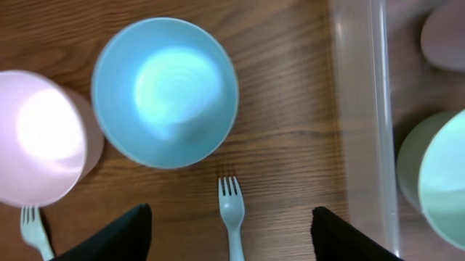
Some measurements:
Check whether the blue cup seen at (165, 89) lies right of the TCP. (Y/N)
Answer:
N.
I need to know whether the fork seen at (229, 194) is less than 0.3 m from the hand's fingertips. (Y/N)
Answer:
Y.
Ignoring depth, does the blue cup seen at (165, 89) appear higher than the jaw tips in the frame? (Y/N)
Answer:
Y.
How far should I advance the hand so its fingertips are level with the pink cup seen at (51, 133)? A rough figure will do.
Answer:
15 cm.
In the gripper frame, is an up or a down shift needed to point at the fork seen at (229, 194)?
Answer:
Down.
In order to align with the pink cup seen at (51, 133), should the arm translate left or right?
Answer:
Left.
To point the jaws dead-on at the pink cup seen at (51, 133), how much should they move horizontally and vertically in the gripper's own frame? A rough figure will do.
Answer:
19 cm to the left, then 4 cm down.
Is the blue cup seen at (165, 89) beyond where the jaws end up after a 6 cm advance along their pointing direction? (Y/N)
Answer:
Y.
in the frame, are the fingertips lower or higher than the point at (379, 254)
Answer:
Higher.
